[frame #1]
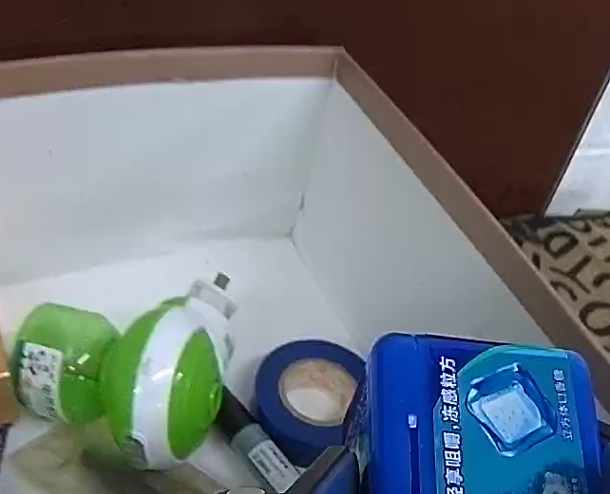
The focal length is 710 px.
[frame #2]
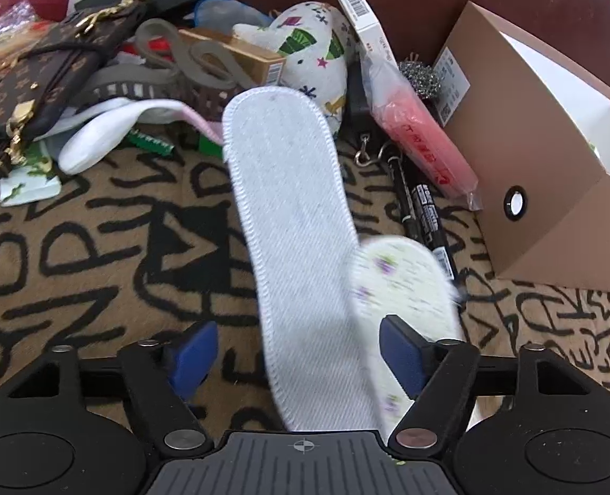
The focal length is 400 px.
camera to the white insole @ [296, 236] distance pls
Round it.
about 18 cm
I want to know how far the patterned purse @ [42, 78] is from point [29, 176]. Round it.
about 6 cm
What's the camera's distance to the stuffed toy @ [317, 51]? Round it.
about 26 cm
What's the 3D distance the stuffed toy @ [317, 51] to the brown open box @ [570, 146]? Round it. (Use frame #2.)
about 19 cm
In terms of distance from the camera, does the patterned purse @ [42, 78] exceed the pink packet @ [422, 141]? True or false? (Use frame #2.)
false
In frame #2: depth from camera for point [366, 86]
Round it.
about 27 cm
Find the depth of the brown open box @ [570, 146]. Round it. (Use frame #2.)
about 21 cm
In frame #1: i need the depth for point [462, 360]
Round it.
about 14 cm
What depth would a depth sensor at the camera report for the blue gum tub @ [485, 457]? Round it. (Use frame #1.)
about 13 cm
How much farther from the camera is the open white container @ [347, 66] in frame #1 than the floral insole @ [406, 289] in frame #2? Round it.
13 cm
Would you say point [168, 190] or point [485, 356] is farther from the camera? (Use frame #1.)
point [168, 190]
